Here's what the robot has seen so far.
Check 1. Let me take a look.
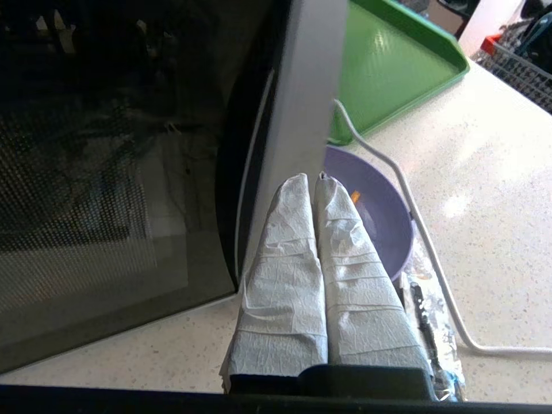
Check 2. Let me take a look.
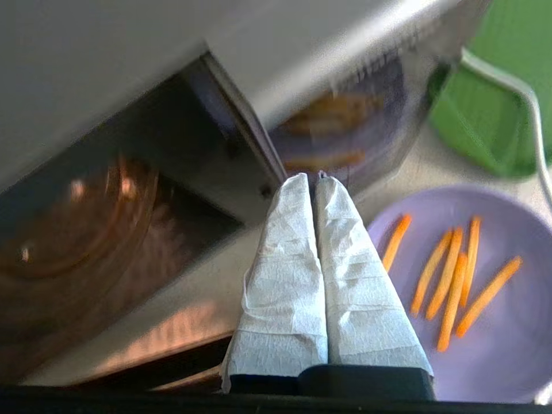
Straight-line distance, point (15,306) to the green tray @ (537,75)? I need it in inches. 20.9 in
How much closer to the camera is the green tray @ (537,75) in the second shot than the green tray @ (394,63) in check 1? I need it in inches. 9.3 in
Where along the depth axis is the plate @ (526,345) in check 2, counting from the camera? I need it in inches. 12.6 in
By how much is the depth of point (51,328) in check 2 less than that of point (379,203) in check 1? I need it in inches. 2.8 in
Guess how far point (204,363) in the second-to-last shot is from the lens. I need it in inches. 11.0 in
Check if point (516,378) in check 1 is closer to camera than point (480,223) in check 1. Yes
